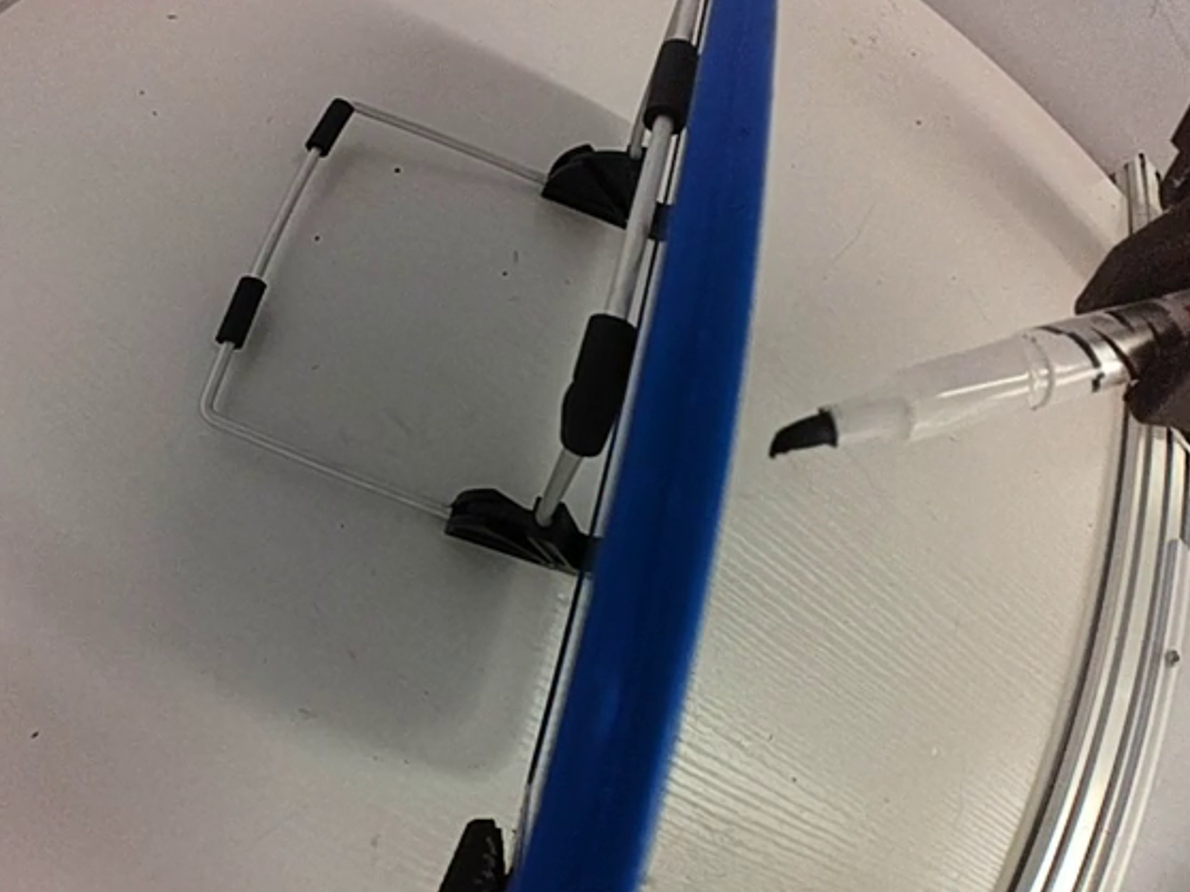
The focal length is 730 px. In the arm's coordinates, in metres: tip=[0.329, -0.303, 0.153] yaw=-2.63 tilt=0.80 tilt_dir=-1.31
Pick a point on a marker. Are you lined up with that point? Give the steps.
Marker: pixel (1092, 353)
Where the gripper would land if lowered straight down: (427, 762)
Error right in the image ≈ 0.056 m
Error up in the image ≈ 0.055 m
Image right, in the arm's axes = (cos(yaw), sin(yaw)) = (cos(-2.63), sin(-2.63)) = (-0.872, -0.490)
Image up, in the arm's axes = (-sin(yaw), cos(yaw)) = (0.490, -0.872)
Move = error right × image right + error up × image up = 0.056 × (-0.872, -0.490) + 0.055 × (0.490, -0.872) = (-0.022, -0.075) m
Target = tip + move = (0.329, -0.303) + (-0.022, -0.075) = (0.307, -0.378) m
Length of the move = √((-0.022)² + (-0.075)²) = 0.078 m
Lined up (within 0.02 m)? 0.078 ≥ 0.02, so no
